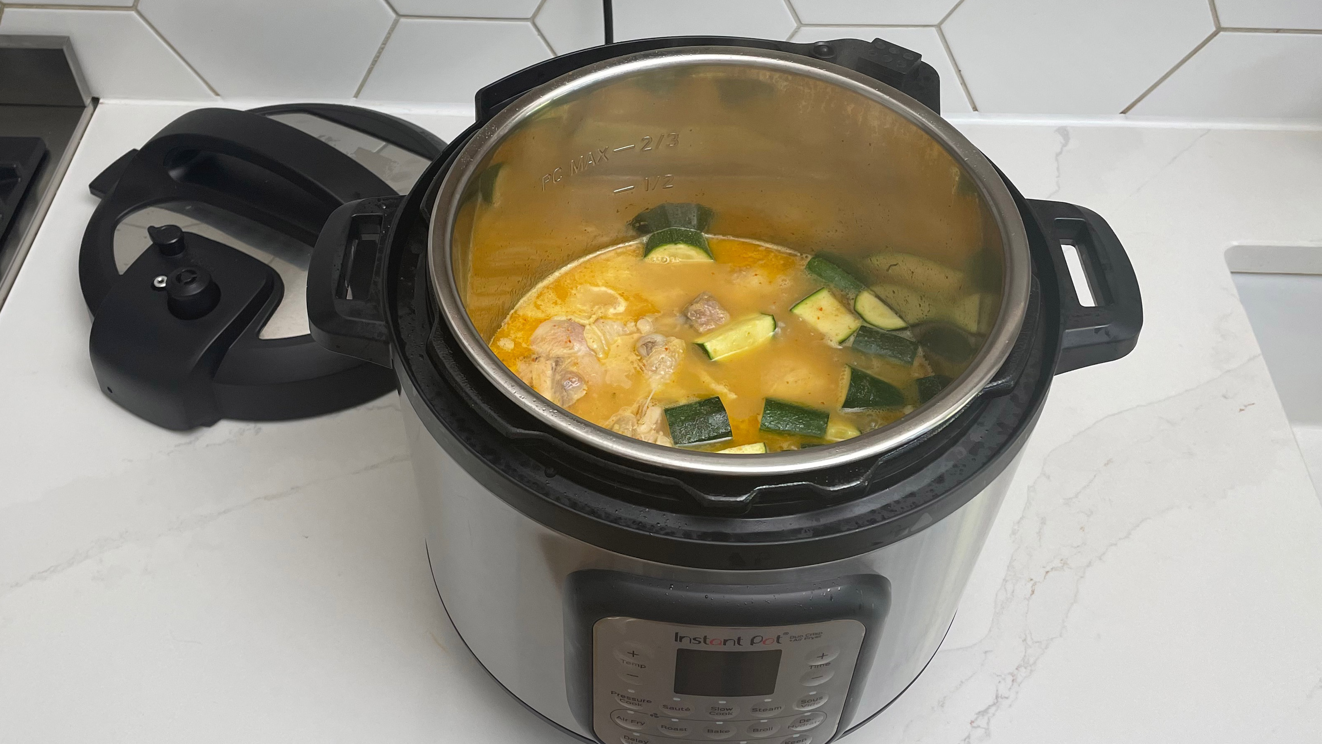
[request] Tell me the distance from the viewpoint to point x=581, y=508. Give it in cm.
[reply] Roughly 49 cm from the viewpoint.
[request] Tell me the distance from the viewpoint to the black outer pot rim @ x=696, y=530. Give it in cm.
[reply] Roughly 49 cm from the viewpoint.
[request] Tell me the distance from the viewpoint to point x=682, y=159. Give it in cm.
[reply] Roughly 72 cm from the viewpoint.
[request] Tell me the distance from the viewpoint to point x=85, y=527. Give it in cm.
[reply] Roughly 72 cm from the viewpoint.
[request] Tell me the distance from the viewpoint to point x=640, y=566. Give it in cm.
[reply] Roughly 50 cm from the viewpoint.
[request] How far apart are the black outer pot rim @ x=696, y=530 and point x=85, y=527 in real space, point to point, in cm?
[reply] Straight line: 40 cm.
